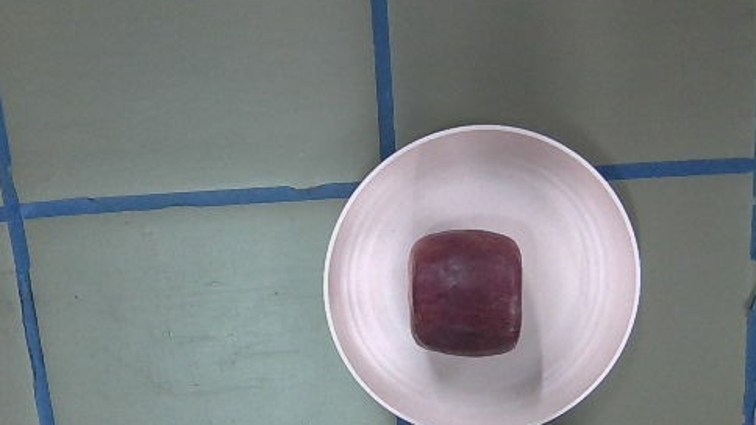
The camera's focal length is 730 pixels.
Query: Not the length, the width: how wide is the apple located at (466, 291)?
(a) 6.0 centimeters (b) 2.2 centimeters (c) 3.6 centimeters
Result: a
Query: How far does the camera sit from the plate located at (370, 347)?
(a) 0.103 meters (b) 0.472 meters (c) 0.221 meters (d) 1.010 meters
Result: b
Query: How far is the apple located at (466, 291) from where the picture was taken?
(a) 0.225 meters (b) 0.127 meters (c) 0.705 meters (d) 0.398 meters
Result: d
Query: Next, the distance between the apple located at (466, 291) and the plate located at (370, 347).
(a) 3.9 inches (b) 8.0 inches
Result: a
